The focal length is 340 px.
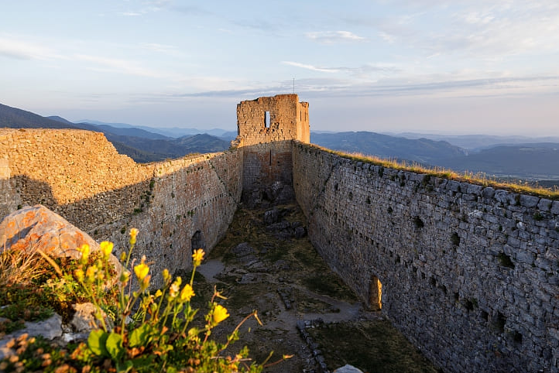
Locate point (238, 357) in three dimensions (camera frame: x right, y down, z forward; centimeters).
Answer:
(-38, 157, 324)

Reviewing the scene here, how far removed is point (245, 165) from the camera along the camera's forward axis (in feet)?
93.8

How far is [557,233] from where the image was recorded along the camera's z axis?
736 cm

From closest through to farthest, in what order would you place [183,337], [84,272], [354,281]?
[183,337]
[84,272]
[354,281]

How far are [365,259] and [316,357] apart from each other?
197 inches

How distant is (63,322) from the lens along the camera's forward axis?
3.31 meters

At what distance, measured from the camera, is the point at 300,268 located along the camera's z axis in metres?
18.9

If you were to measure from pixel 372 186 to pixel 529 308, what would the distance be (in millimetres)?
6810

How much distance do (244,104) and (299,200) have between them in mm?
9226

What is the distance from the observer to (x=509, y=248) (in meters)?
8.36

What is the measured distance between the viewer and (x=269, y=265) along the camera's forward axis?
19.2 metres

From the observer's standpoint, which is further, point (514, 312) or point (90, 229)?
point (90, 229)

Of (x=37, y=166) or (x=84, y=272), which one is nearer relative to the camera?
(x=84, y=272)

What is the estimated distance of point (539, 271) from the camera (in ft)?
25.6

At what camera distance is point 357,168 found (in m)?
15.4

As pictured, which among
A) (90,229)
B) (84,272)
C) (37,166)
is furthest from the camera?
(90,229)

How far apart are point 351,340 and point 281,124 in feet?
63.0

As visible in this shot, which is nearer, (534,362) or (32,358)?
(32,358)

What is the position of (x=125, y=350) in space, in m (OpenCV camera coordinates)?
(-1.21, 1.28, 2.70)

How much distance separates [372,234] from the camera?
1427cm

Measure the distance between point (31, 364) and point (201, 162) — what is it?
18580mm

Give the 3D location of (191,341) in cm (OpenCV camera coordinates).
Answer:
(-82, 143, 322)

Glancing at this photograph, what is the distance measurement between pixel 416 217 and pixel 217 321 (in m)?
9.84
